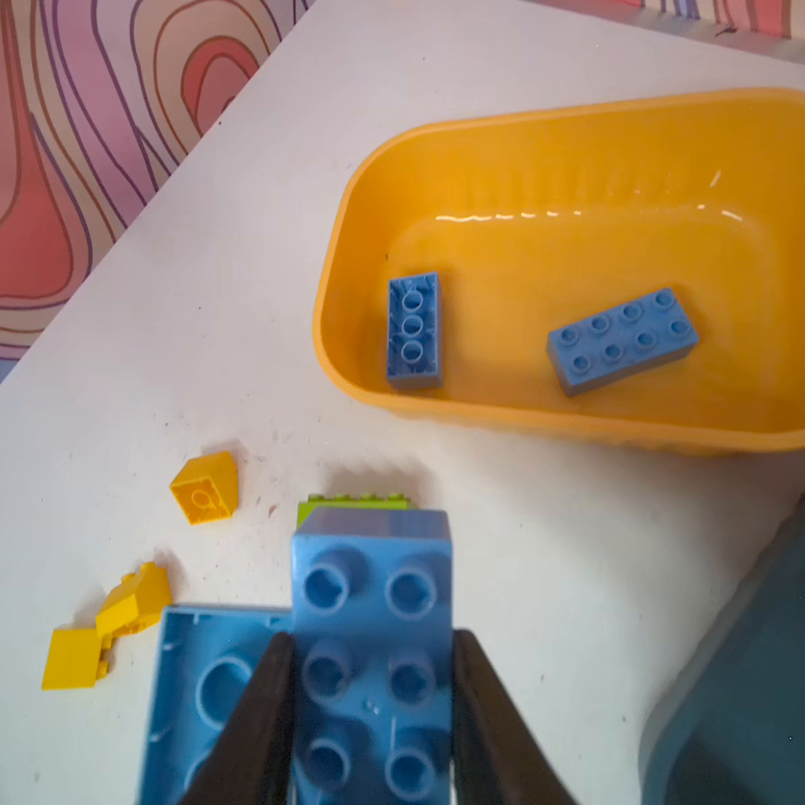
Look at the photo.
Question: Using a heat-style depth colormap where near is light and far is dark, would the blue lego near column 636, row 337 or the blue brick near column 368, row 557 be the darker patch? Answer the blue brick near column 368, row 557 or the blue lego near column 636, row 337.
Answer: the blue lego

Question: Suppose a radar at the camera lens pinged once. Would the echo off the blue lego near column 636, row 337 arrive before the echo off the blue brick near column 368, row 557?
Answer: no

Question: Using top-left origin pixel coordinates, which of the blue lego near column 636, row 337 or the blue brick near column 368, row 557 has the minimum vertical coordinate?
Answer: the blue lego

Question: Moving from the blue lego near column 636, row 337 to the blue brick near column 368, row 557, does the horizontal pixel coordinate increase?
Answer: no

Question: Suppose the yellow tub near column 726, row 196 gets flicked horizontally so it crosses the whole picture before leaving. Does it go left or right?
Answer: left

